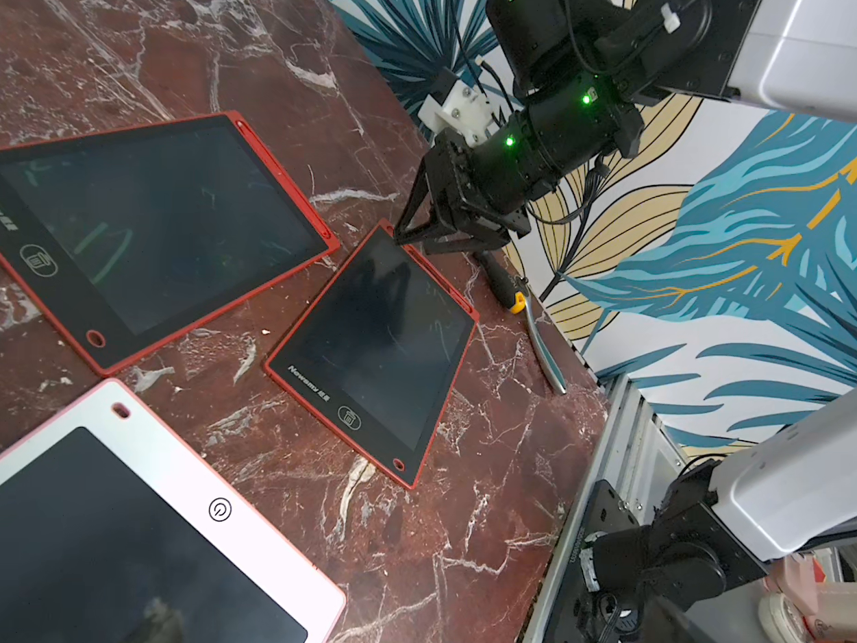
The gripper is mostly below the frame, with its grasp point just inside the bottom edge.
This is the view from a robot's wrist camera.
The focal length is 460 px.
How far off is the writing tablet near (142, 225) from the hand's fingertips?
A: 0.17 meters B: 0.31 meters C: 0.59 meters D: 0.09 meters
B

